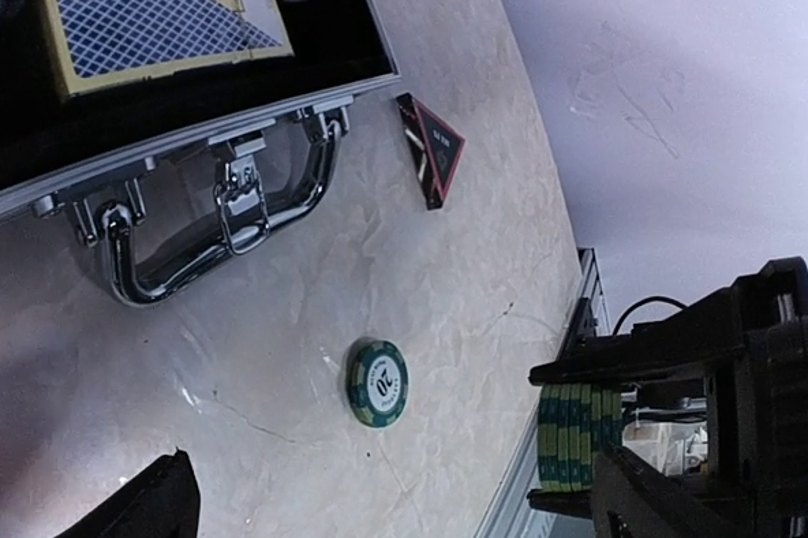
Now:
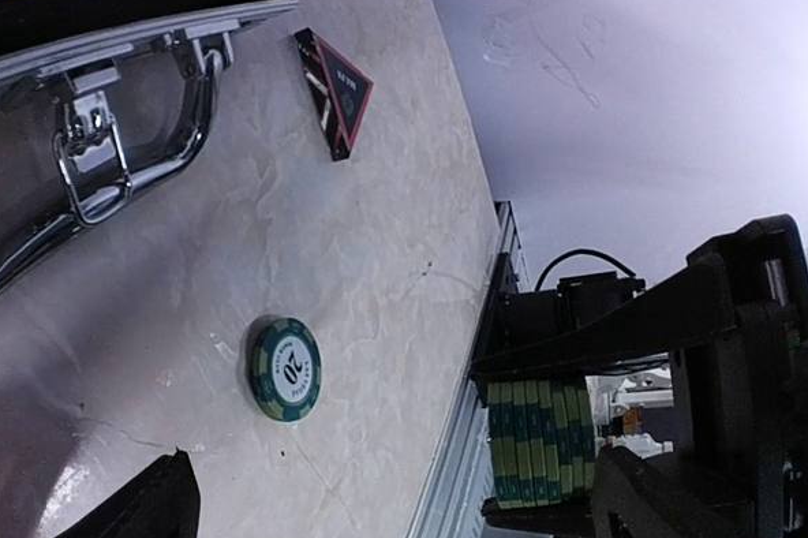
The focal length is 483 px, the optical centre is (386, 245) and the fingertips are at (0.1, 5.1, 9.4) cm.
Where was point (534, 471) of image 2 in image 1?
[570, 454]
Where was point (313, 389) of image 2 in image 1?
[399, 403]
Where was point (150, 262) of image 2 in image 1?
[276, 286]
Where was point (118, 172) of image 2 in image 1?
[258, 215]
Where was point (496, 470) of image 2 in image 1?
[540, 451]
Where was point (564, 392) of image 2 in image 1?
[602, 394]
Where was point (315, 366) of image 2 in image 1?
[403, 384]
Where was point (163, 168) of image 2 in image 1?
[291, 213]
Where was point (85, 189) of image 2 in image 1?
[233, 226]
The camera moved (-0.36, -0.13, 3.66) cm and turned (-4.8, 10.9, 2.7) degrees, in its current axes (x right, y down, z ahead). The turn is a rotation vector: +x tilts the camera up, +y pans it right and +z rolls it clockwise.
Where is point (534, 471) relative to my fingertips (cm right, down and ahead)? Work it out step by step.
Match in image 1: (570, 454)
Lens distortion: too large to triangulate
Estimated depth ≈ 11.1 cm
Right of the camera ≈ 3.8 cm
Down from the camera ≈ 5.8 cm
Offset = (right, down, depth) - fingertips = (3.8, 5.8, 11.1) - (0.1, 5.1, 9.4) = (3.7, 0.7, 1.7) cm
Between the fingers? maybe
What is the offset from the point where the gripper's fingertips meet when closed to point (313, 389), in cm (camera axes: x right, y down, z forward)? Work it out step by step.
Match in image 1: (399, 403)
Lens distortion: small
Corrected for the turn = (399, 403) rotated by (4.8, -10.9, -2.7) degrees = (314, 362)
Disparity in y = 362 - 389 = -27 px
Pixels from centre = 362 - 245 = 117 px
Depth = (focal length × move down - pixels from centre × move ahead) / disparity = (483 × (-0.13) - 117 × 3.66) / (-27) = (-62.79 - 428.22) / (-27) = -491.01 / (-27) = 18.2 cm
Right of the camera ≈ -2.9 cm
Down from the camera ≈ 5.7 cm
Offset = (right, down, depth) - fingertips = (-2.9, 5.7, 18.2) - (0.1, 5.1, 9.4) = (-3.0, 0.6, 8.8) cm
Between the fingers? no
